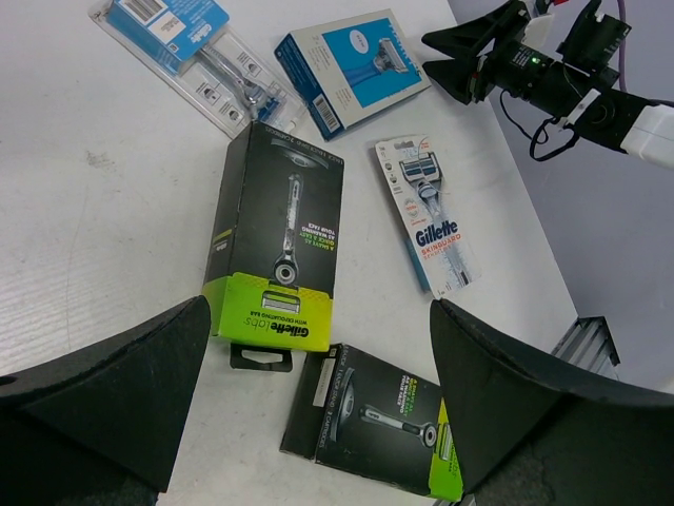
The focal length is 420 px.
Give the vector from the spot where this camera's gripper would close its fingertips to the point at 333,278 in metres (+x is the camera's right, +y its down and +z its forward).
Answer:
(0.004, 0.001, 0.211)

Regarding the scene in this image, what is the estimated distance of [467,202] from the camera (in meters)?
0.598

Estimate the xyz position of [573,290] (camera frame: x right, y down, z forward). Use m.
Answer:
(0.450, 0.062, 0.774)

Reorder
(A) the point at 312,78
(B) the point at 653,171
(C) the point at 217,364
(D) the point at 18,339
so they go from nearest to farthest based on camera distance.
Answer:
1. (D) the point at 18,339
2. (C) the point at 217,364
3. (A) the point at 312,78
4. (B) the point at 653,171

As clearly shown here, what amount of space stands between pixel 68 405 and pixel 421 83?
1.803 ft

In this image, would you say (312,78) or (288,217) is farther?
(312,78)

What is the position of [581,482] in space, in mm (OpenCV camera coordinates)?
(37, 34, 62)

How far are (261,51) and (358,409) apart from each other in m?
0.369

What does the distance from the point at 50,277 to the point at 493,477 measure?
0.305 meters

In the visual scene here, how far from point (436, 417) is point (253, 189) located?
0.274 meters

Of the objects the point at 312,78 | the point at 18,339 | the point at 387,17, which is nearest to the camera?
the point at 18,339

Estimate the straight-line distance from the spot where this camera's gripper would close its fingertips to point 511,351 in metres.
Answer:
0.072

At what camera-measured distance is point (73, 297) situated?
0.291m

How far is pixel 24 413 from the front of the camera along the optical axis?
0.062 meters

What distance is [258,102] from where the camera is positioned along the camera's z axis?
40.3 centimetres

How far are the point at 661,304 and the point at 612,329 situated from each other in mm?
96

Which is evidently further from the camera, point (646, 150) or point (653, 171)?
point (653, 171)

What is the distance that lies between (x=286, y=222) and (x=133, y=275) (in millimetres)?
126

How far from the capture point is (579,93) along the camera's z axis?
46.8cm

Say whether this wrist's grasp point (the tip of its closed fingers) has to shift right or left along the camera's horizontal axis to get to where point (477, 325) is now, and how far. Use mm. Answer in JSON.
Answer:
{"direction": "right", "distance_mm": 44}

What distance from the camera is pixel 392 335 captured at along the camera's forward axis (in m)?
0.459

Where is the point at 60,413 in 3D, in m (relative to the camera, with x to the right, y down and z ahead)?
(-0.047, 0.027, 0.070)

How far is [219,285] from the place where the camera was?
31.1cm

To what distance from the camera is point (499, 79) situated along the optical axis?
53.4 cm

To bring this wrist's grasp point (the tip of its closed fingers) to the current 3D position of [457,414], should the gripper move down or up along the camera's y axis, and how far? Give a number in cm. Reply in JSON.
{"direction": "down", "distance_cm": 2.8}

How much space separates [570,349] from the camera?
0.690 meters

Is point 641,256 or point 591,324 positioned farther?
point 591,324
